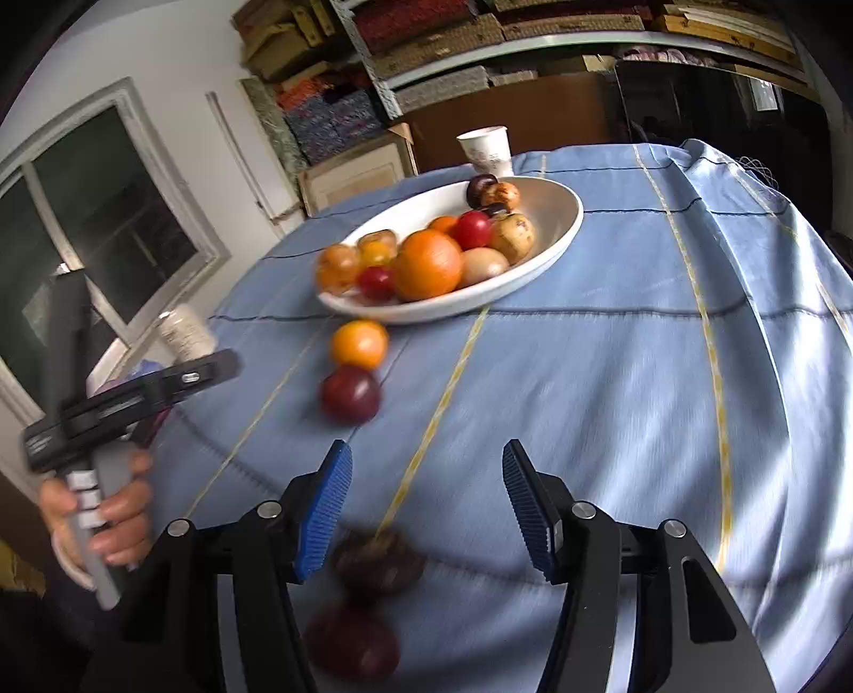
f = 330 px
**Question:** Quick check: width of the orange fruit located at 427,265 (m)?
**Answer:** Approximately 0.044 m.

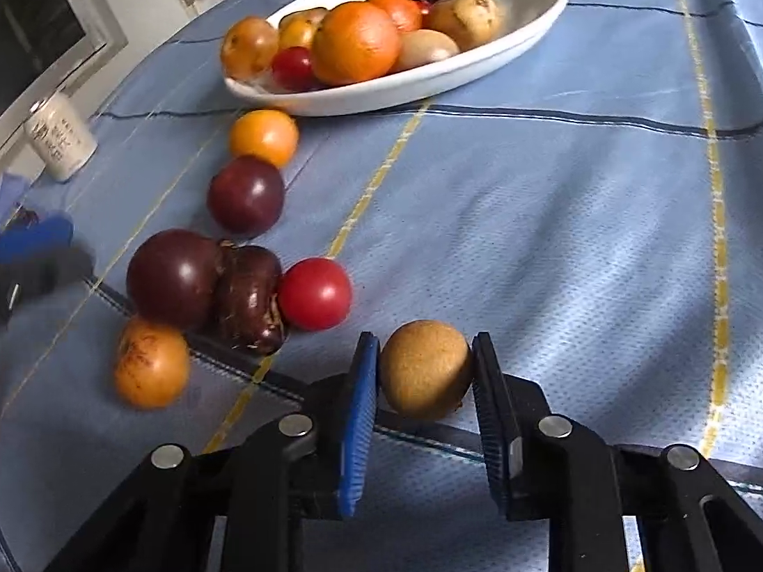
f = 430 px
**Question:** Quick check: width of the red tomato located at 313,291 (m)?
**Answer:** Approximately 0.027 m.

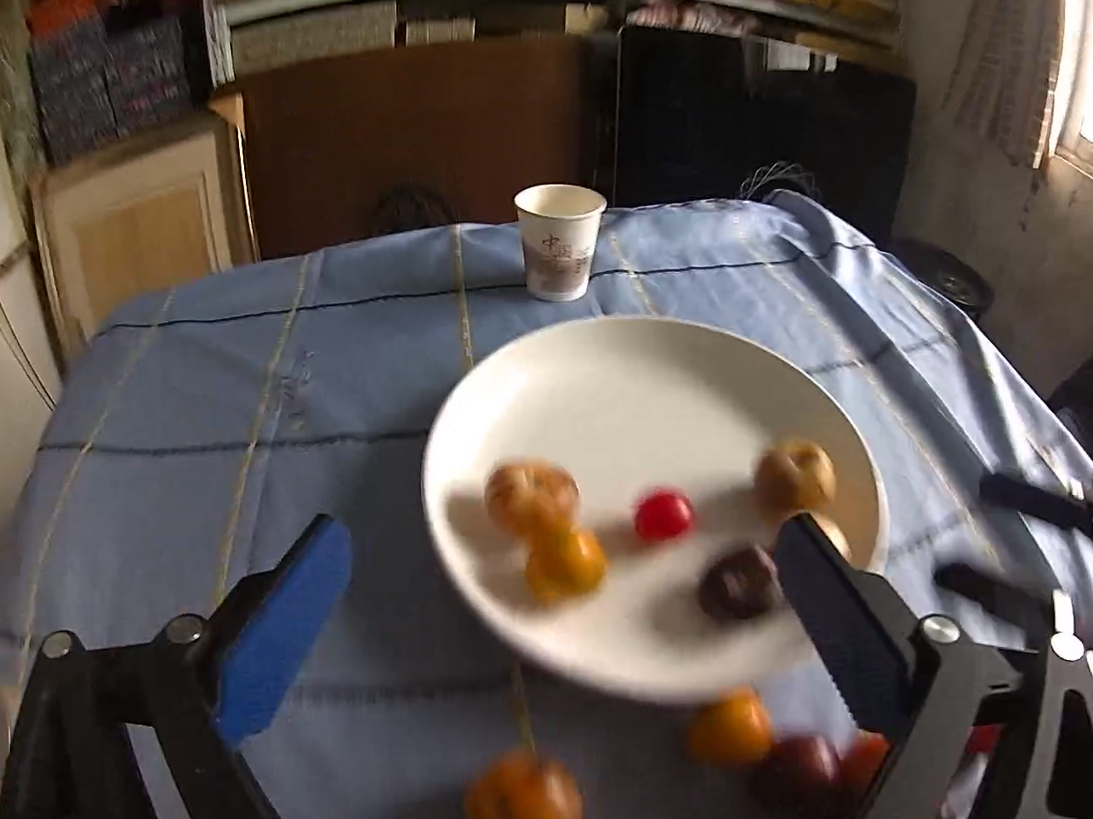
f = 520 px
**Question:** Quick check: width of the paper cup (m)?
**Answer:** Approximately 0.059 m.

